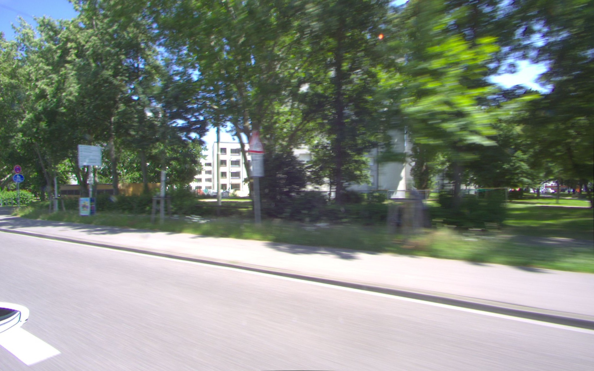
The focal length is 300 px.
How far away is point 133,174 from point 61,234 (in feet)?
177

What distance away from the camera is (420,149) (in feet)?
23.5

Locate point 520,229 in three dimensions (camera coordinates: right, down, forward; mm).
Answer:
(8590, 1423, 11690)

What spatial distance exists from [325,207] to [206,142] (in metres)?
5.81

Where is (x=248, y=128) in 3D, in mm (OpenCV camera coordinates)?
(-2812, -3487, 17450)

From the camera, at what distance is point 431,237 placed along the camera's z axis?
7.97m

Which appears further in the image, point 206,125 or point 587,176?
point 587,176

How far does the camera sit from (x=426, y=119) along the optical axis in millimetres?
6962

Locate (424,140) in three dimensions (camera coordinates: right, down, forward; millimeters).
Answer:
(2998, -1160, 7171)

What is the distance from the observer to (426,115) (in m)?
6.93

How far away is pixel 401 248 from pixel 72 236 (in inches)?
414

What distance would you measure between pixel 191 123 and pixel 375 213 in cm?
822

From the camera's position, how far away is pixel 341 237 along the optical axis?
7987 millimetres

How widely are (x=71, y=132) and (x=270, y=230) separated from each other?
649 inches

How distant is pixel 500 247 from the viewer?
6817 mm

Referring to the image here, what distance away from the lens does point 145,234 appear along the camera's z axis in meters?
10.5

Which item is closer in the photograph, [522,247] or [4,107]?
[522,247]

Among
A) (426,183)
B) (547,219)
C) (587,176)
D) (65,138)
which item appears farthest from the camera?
(426,183)

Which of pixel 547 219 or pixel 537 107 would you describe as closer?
pixel 537 107

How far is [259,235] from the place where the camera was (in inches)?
362

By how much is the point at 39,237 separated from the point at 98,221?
10.1 ft

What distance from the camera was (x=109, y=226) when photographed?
1320 cm

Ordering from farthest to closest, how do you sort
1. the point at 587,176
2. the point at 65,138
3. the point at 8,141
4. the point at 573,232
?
the point at 8,141 > the point at 587,176 > the point at 65,138 > the point at 573,232
